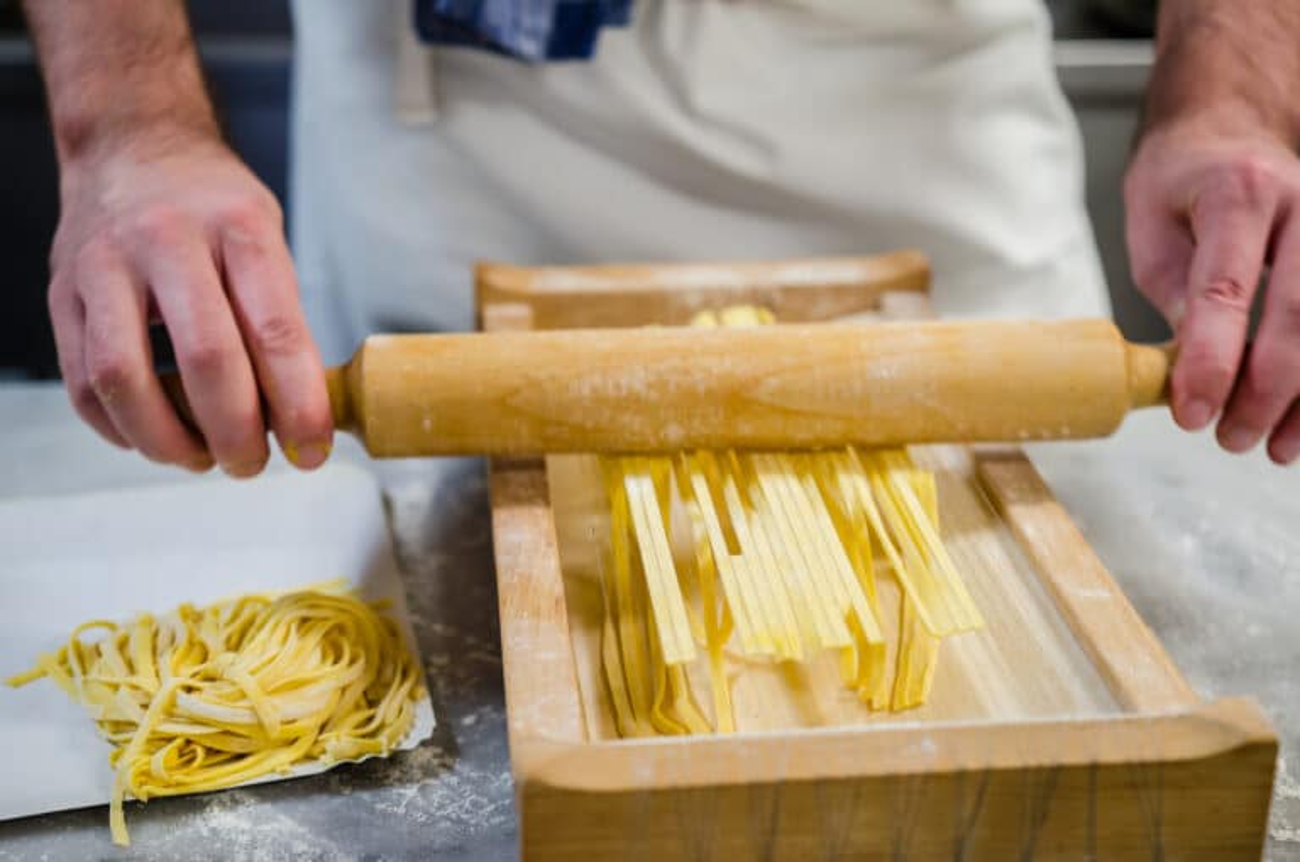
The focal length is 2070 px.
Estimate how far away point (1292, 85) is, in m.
0.904
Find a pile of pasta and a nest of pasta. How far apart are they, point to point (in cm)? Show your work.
Pile of pasta: at (771, 574), depth ≈ 71.6 cm
Nest of pasta: at (239, 690), depth ≈ 74.0 cm
Offset across the image ≈ 19.4 cm
Depth offset = 74.0 - 71.6 = 2.4 cm
Distance = √(offset across the image² + depth offset²) = √(19.4² + 2.4²) = 19.5 cm
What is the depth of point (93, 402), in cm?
76.3
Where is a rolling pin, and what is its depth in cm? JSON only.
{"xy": [740, 388], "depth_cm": 77.9}
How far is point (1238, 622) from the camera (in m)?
0.817
